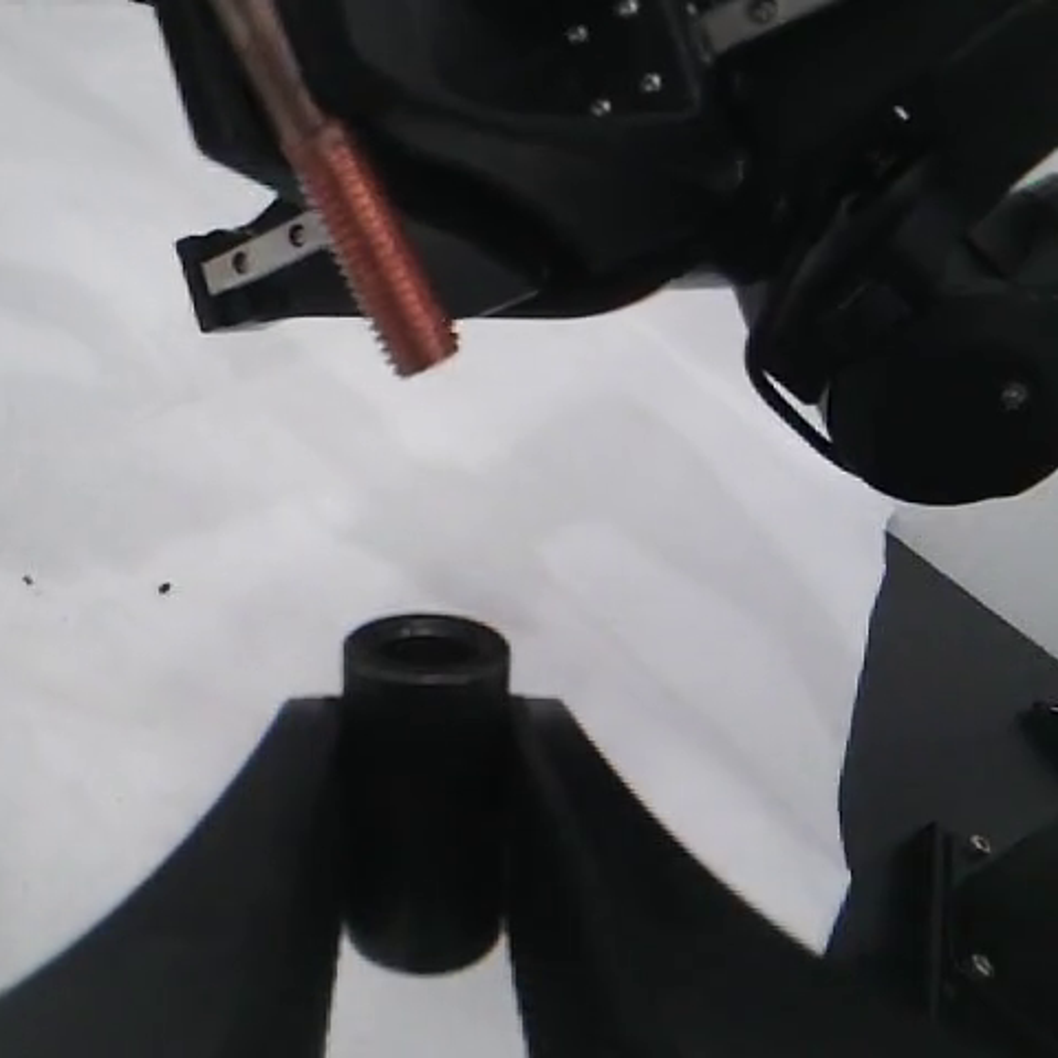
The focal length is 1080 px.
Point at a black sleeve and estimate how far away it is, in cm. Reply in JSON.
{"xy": [422, 821], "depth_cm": 10.2}
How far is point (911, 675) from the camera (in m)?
0.552
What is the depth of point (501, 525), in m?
0.463
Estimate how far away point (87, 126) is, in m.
0.548
